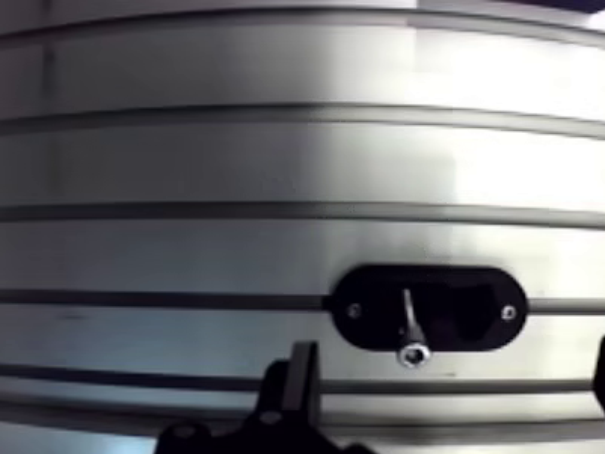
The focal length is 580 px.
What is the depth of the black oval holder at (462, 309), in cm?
30.9
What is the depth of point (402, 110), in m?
0.282
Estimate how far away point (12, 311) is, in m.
0.306
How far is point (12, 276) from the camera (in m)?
0.299
